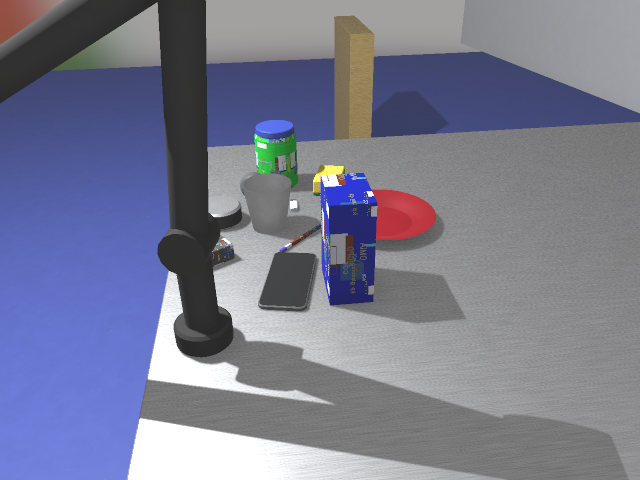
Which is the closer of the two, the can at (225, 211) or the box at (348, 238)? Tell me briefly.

That would be the box.

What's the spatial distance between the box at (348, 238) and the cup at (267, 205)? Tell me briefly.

Estimated: 9.9 in.

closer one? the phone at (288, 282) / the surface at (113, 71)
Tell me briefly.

It's the phone at (288, 282).

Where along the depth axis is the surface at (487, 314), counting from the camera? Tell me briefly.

Maybe 32.2 in.

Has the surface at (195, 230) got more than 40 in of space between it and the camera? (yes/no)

no

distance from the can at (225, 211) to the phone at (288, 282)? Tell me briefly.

Roughly 9.1 in in a straight line.

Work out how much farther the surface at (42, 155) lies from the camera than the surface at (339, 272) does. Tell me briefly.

Roughly 97.3 in farther from the camera.

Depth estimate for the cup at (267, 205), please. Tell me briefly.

About 38.9 in from the camera.

